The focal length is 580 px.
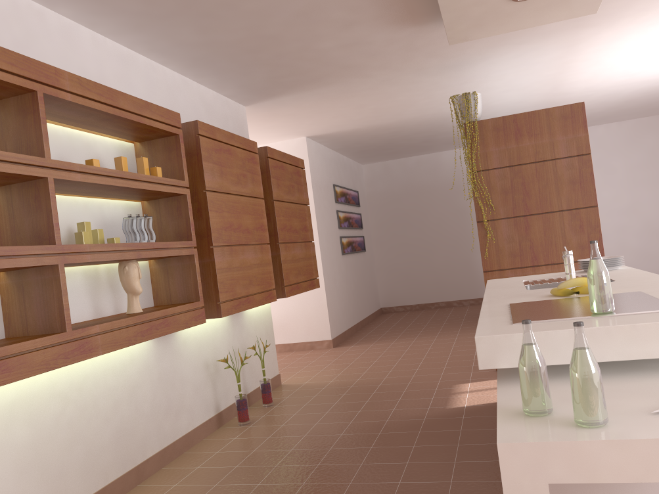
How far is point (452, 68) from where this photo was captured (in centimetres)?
485

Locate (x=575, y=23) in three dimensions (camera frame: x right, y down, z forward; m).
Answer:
(1.75, -1.59, 4.14)

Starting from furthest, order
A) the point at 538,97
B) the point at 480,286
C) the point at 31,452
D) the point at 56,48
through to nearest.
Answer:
the point at 480,286, the point at 538,97, the point at 56,48, the point at 31,452

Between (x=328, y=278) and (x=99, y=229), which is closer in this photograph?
(x=99, y=229)

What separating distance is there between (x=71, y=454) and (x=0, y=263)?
1.14m

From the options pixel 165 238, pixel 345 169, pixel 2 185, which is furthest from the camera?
pixel 345 169

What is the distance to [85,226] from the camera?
8.77 feet

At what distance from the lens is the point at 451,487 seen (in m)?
2.59

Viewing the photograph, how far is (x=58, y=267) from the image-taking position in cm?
226

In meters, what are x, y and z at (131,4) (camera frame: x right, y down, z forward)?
(-1.01, -1.25, 2.99)

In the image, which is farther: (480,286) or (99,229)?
(480,286)

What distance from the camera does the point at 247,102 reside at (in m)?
5.07

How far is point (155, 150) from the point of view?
333cm

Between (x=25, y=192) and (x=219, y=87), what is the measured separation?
2.51 metres

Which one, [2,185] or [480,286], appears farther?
[480,286]

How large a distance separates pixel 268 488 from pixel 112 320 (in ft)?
3.65

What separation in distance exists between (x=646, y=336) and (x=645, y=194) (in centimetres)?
796

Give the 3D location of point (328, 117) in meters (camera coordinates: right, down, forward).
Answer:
(-0.01, -1.34, 6.01)

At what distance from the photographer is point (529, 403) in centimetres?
141

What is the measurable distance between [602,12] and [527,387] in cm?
349

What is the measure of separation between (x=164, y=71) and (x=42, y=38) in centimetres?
113

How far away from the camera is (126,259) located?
2674 millimetres

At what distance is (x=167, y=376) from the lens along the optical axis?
3.52 m
